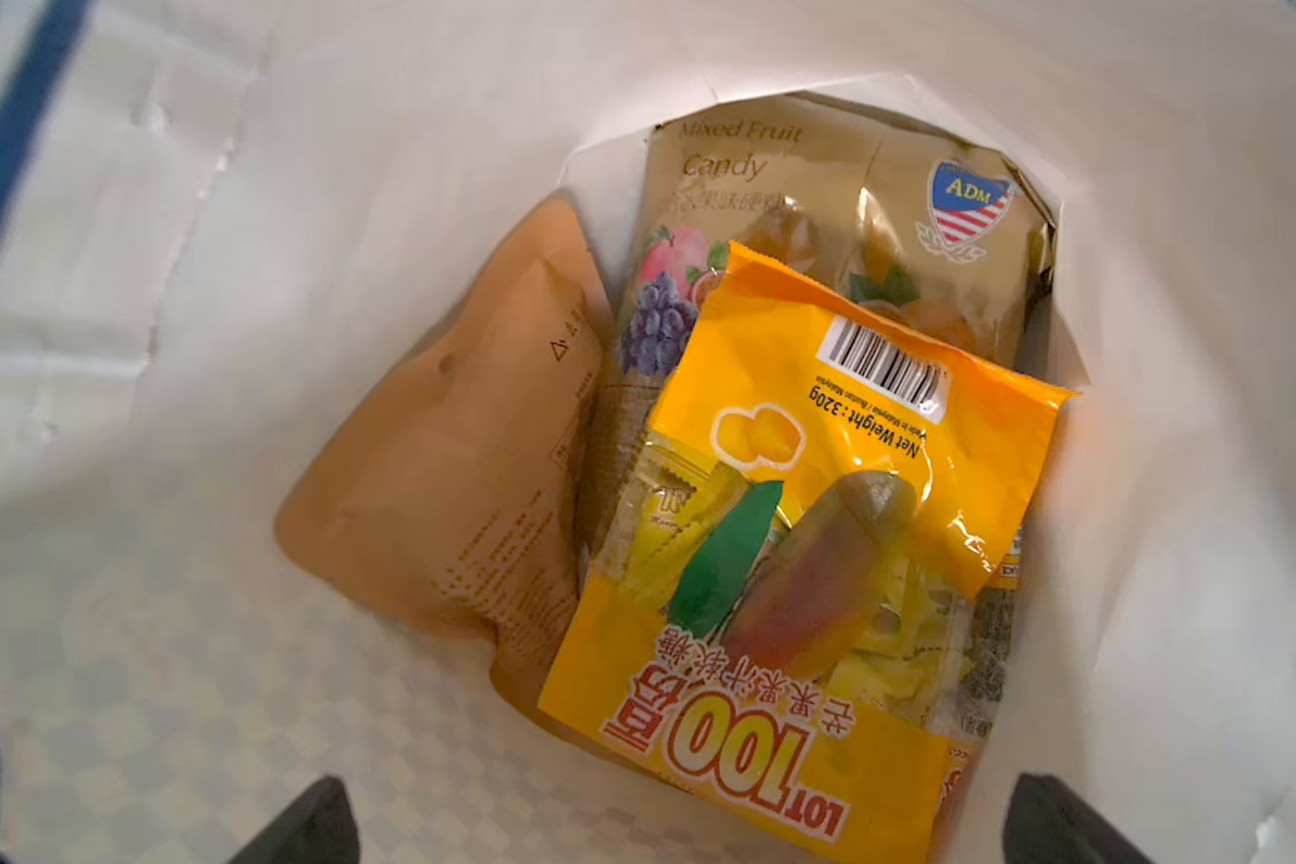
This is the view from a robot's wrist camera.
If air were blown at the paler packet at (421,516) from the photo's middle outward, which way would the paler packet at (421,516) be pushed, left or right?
Left.
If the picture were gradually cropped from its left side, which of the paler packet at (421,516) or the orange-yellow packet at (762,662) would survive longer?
The orange-yellow packet.
